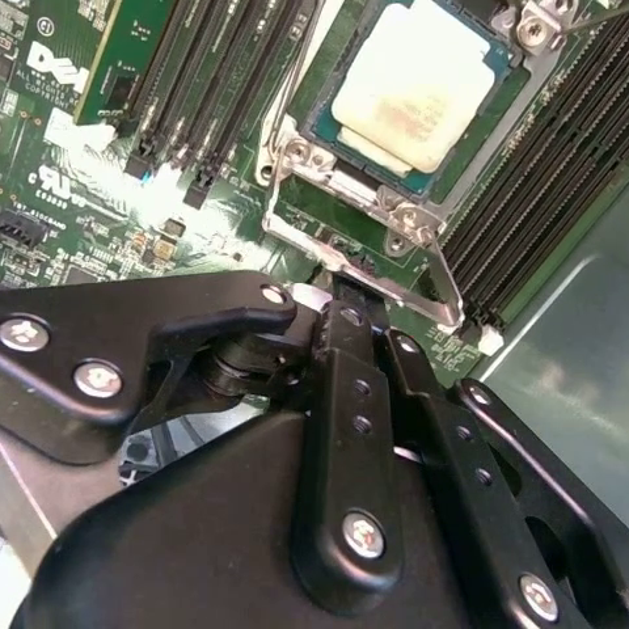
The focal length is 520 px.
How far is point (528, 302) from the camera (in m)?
0.213
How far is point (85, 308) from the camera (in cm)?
8.0
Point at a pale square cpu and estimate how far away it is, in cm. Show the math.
Position in the image: (416, 93)
Edge pixels: (356, 55), (468, 124)
Size in pixels = sqrt((468 - 356)**2 + (124 - 55)**2) = 132 px
Real size ~ 4.3 cm
Depth = focal length * real size / size in pixels = 520 * 4.3 / 132 = 16.9 cm
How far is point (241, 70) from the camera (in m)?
0.167
